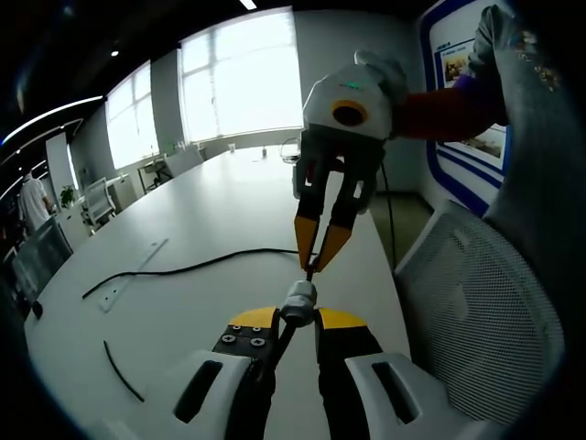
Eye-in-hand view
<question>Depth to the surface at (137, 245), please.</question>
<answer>459 mm</answer>
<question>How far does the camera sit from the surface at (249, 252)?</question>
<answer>412 mm</answer>
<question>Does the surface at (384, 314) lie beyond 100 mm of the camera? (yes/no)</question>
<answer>yes</answer>
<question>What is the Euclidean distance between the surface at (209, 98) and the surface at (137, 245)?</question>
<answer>2698 mm</answer>
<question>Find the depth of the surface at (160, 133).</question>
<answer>2583 mm</answer>
